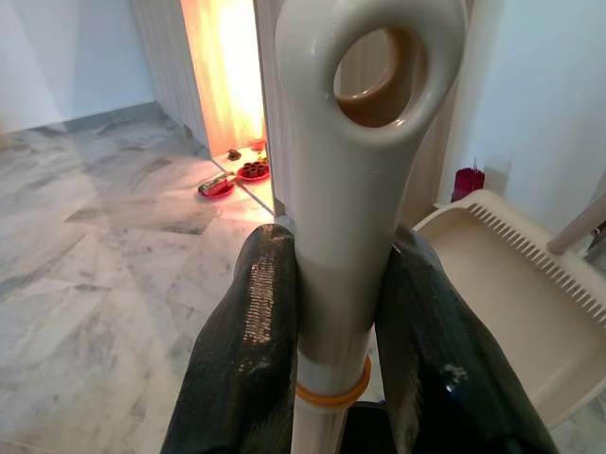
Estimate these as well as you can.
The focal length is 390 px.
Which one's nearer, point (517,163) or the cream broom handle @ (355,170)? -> The cream broom handle @ (355,170).
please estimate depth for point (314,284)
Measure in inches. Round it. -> ~3 in.
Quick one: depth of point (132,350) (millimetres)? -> ~1021 mm.
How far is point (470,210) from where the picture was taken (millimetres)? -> ~503 mm.
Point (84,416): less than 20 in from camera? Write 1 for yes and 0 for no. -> 0
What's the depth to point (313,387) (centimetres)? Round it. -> ~10 cm.
